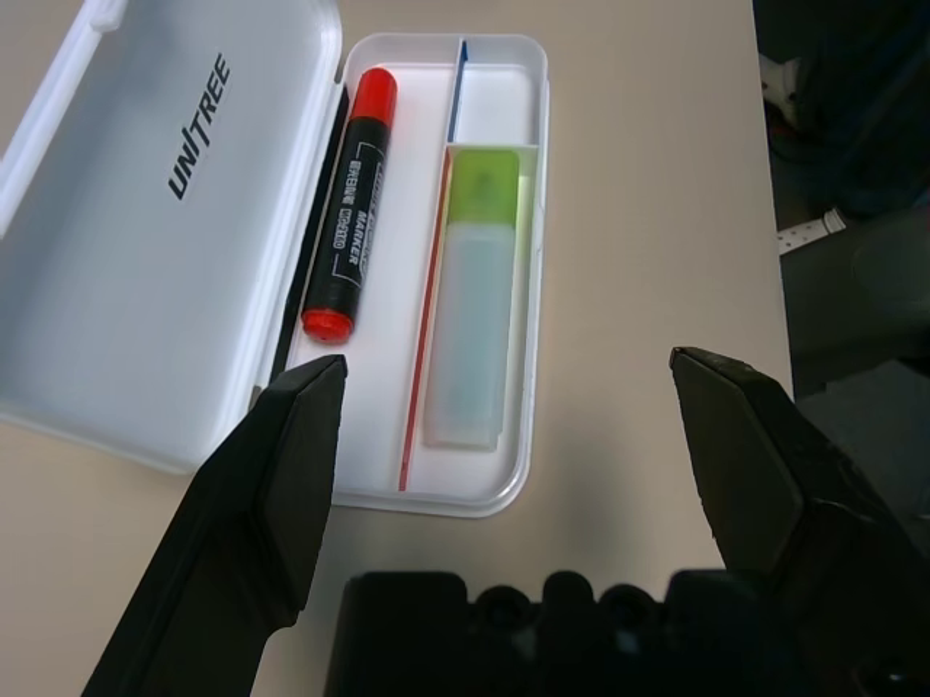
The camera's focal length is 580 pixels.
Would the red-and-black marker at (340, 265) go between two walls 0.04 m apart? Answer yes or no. Yes
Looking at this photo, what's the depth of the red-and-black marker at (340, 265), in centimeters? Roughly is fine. 20 cm or so.
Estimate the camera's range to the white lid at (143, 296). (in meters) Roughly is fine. The camera is 0.15 m from the white lid at (143, 296).
